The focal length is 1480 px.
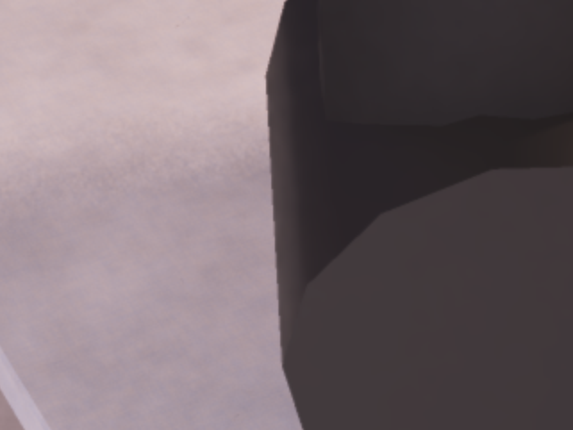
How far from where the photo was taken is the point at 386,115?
0.31 meters

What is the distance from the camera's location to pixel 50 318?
61.8 centimetres

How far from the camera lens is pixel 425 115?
303 millimetres

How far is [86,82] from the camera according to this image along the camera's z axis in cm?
75.7

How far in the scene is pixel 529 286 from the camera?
304 millimetres

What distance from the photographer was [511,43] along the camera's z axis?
11.33 inches
